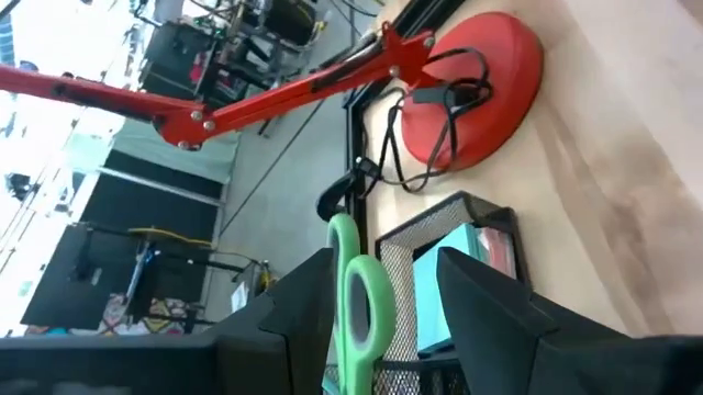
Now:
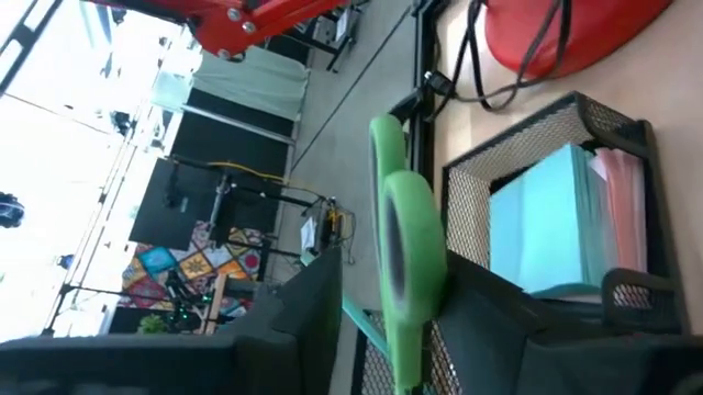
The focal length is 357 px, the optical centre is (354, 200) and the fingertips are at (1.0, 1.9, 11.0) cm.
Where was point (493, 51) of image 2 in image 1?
[408, 147]
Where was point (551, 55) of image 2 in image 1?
[448, 157]
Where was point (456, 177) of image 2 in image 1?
[386, 247]
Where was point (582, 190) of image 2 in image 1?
[475, 256]
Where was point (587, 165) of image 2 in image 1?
[476, 238]
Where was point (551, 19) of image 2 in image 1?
[445, 134]
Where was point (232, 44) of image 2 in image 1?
[192, 137]
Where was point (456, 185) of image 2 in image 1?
[387, 254]
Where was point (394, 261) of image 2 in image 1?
[353, 319]
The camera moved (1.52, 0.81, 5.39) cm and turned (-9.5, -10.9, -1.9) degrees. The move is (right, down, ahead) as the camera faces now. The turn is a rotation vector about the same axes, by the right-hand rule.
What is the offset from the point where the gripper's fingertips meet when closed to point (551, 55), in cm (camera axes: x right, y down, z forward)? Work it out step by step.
Same point in image 1: (448, 157)
Lens distortion: small
Corrected for the turn = (448, 157) rotated by (9.5, 10.9, 1.9) degrees = (533, 94)
Disparity in y = 94 - 55 = 39 px
Pixels from centre = 94 - 200 = -106 px
Depth = (focal length * move down - pixels from centre * move ahead) / disparity = (357 * 0.81 - (-106) * 5.39) / 39 = (289.17 - (-571.34)) / 39 = 860.51 / 39 = 22.1 cm
Right of the camera: about 12.4 cm
Down from the camera: about -9.1 cm
From the fingertips = (right, down, depth) - fingertips = (12.4, -9.1, 22.1) - (1.0, 1.9, 11.0) = (11.4, -11.0, 11.1) cm
Would the fingertips close on that exact spot? no
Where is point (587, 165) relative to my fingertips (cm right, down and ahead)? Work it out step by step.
Same point in image 1: (476, 238)
Lens distortion: small
Corrected for the turn = (476, 238) rotated by (9.5, 10.9, 1.9) degrees = (557, 185)
Disparity in x = 557 - 587 = -30 px
Pixels from centre = 557 - 354 = 203 px
Depth = (focal length * move right - pixels from centre * move ahead) / disparity = (357 * 1.52 - 203 * 5.39) / (-30) = (542.64 - 1094.17) / (-30) = -551.53 / (-30) = 18.4 cm
Right of the camera = (x - centre x) * depth / focal length = (587 - 354) * 18.4 / 357 = 12.0 cm
Down from the camera = (y - centre y) * depth / focal length = (165 - 200) * 18.4 / 357 = -1.8 cm
From the fingertips = (right, down, depth) - fingertips = (12.0, -1.8, 18.4) - (1.0, 1.9, 11.0) = (11.0, -3.7, 7.4) cm
Would the fingertips close on that exact spot? no
